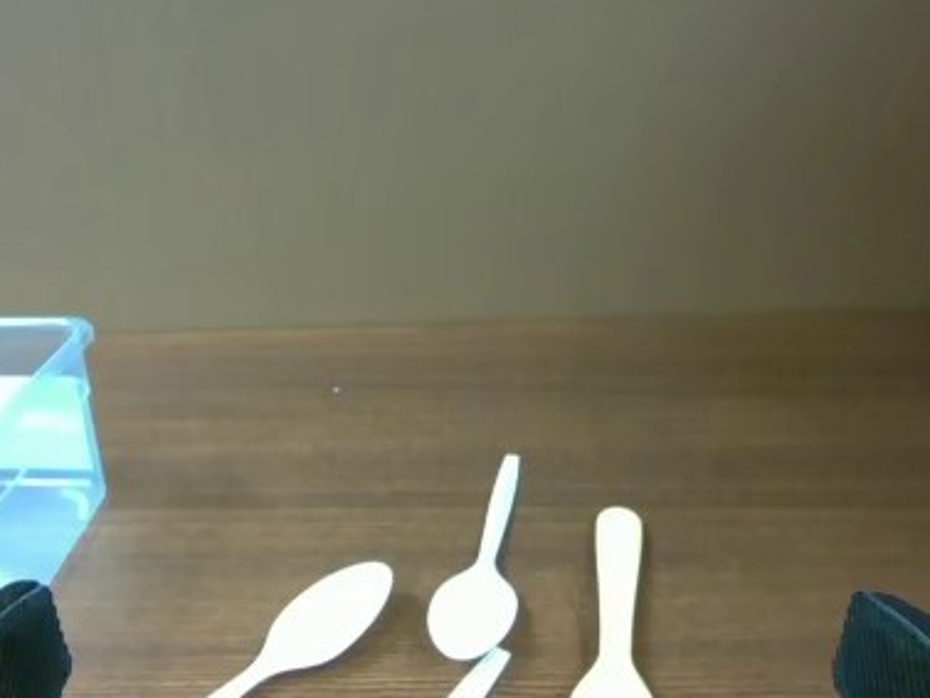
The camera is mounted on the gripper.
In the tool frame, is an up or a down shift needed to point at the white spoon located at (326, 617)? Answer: Move down.
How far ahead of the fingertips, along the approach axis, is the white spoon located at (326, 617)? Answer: 7.5 inches from the fingertips.
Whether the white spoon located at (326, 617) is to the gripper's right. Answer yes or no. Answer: no
